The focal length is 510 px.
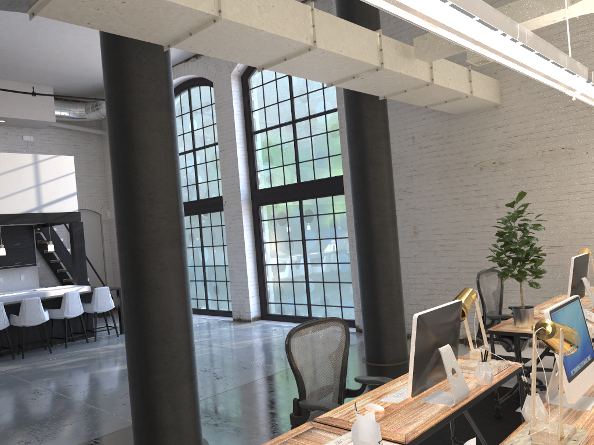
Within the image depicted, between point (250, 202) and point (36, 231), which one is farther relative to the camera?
point (36, 231)

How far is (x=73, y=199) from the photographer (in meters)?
10.1

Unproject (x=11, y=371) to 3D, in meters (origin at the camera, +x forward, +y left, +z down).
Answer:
(7.31, 4.05, 2.01)

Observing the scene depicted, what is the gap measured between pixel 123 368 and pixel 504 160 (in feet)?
18.5

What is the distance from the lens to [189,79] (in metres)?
11.1

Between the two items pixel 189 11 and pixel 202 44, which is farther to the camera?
pixel 202 44

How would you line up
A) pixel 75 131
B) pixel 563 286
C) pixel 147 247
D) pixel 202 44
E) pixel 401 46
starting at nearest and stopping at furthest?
pixel 202 44
pixel 147 247
pixel 401 46
pixel 563 286
pixel 75 131

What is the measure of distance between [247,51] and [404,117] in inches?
157

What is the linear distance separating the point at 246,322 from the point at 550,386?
7712 millimetres

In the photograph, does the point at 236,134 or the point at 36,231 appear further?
the point at 36,231

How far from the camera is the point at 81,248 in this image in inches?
398

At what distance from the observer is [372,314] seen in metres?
6.12

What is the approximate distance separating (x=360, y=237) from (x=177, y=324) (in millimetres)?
2894

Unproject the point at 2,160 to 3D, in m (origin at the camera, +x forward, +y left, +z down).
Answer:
(9.20, 5.26, -1.25)

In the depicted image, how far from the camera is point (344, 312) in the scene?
8.64m

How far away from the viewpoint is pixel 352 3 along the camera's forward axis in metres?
6.08

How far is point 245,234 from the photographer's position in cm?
981

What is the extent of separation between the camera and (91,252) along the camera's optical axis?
1313 centimetres

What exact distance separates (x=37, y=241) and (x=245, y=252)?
18.2 feet

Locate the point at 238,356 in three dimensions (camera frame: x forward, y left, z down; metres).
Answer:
(7.08, 0.80, 1.74)

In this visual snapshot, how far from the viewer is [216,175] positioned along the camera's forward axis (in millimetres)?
10761

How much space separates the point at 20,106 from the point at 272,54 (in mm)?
9513

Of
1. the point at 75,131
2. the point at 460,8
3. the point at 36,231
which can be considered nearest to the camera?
the point at 460,8
